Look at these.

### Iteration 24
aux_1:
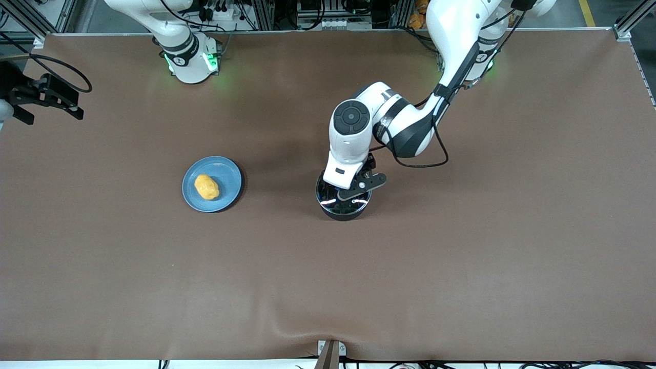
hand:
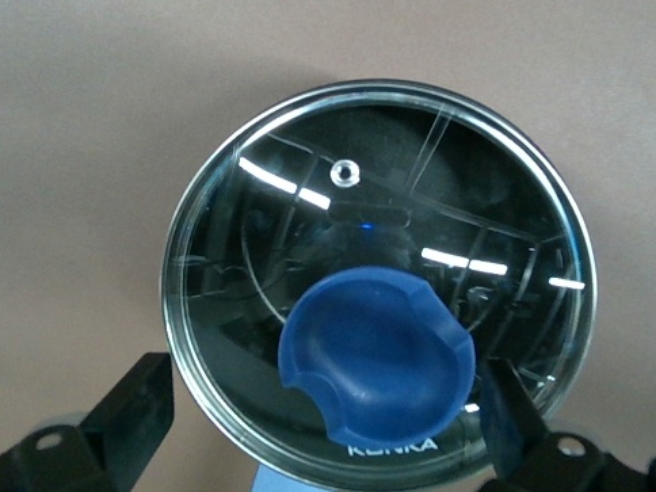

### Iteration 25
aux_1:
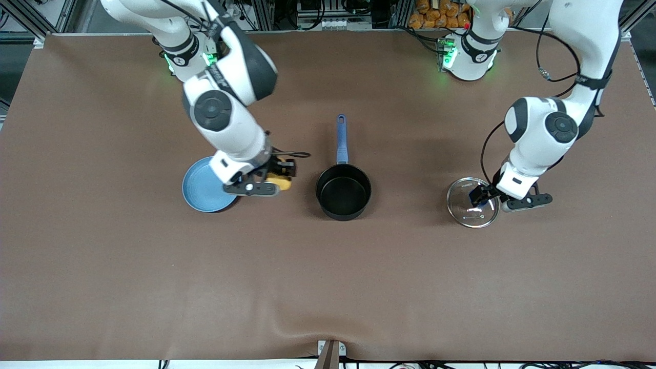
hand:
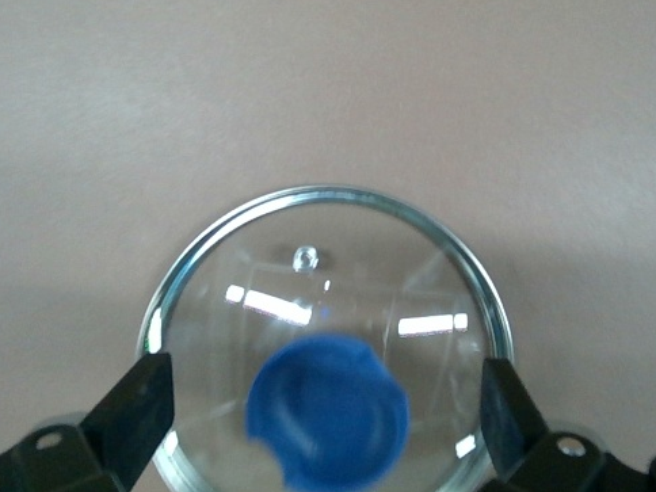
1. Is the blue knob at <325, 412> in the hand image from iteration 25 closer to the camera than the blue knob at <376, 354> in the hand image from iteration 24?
no
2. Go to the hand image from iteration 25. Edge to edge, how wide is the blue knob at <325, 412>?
0.052 m
